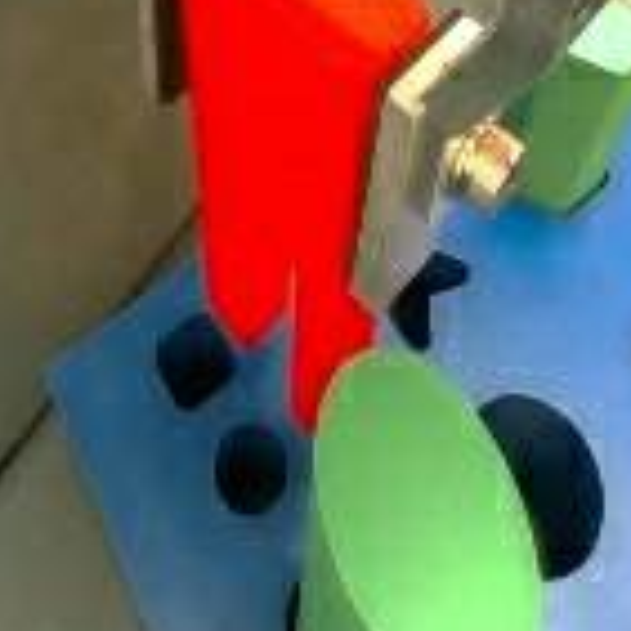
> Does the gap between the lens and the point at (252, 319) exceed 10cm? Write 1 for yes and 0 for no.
1
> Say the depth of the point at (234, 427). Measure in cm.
21.7
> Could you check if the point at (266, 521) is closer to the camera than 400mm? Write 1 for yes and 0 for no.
1
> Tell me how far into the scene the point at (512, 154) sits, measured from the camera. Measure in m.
0.108
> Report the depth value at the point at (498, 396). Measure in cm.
22.6
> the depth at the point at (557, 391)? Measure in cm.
22.8
